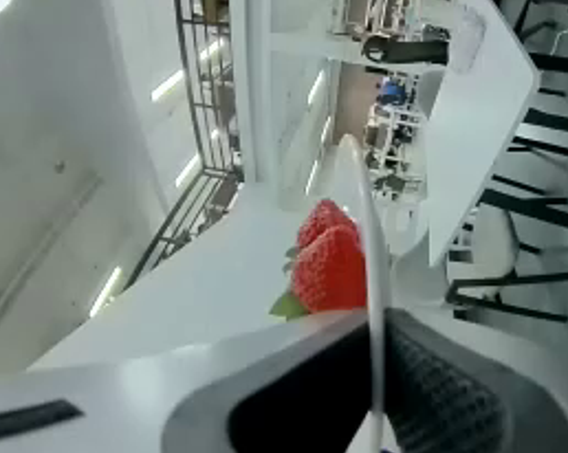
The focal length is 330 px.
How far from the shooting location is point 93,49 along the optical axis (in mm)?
4602

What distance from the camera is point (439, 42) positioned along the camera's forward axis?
1860mm

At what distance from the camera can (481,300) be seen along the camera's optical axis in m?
1.163

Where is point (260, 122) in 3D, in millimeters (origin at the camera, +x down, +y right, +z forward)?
(-1457, -365, 4647)

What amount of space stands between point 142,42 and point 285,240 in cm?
509.3

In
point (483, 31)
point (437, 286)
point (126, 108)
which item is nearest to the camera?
point (483, 31)

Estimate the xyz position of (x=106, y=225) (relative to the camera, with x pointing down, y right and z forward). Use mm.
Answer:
(80, -3537, 6728)

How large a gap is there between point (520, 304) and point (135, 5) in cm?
676.7

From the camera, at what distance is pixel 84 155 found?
5698 millimetres

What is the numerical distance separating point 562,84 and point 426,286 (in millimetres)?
1377

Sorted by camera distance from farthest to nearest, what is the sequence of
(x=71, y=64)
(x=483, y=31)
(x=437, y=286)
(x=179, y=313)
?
(x=71, y=64), (x=179, y=313), (x=437, y=286), (x=483, y=31)

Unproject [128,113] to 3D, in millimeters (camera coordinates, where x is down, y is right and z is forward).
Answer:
(-1828, -2765, 5587)

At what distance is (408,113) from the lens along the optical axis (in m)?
6.538

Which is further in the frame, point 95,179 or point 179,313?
point 95,179

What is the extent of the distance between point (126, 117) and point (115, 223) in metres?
2.280

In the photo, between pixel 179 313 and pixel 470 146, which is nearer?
pixel 470 146

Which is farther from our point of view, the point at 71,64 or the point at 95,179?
the point at 95,179

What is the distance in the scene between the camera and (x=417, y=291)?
1.468 meters

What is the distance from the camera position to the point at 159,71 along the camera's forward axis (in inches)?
249.74

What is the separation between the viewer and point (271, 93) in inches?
170.82

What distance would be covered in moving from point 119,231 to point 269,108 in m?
4.529

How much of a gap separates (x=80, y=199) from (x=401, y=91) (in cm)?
670.6

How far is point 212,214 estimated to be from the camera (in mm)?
5795
